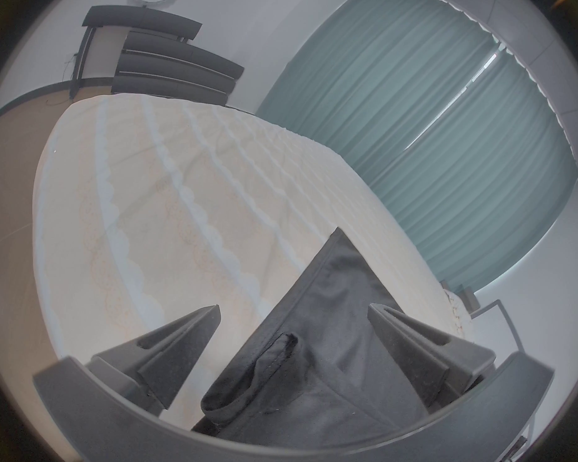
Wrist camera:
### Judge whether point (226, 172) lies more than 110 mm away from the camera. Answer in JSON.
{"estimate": true}

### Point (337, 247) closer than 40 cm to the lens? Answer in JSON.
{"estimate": true}

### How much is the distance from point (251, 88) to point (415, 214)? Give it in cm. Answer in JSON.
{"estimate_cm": 222.0}

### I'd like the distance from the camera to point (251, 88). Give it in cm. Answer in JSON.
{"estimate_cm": 145.6}

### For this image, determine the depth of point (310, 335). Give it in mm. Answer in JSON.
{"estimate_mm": 140}

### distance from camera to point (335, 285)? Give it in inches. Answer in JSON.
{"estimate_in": 8.0}

